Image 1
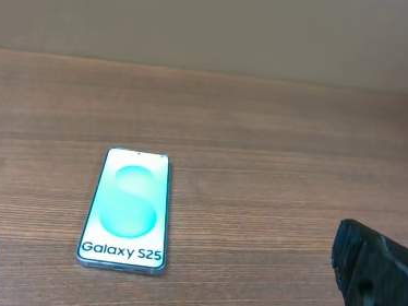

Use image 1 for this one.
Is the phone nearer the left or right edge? Left
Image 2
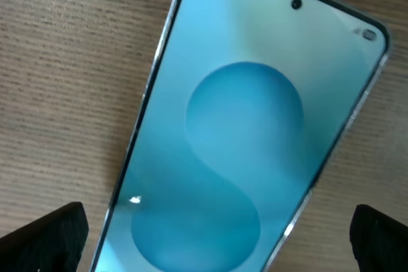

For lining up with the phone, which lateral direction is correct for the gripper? Right
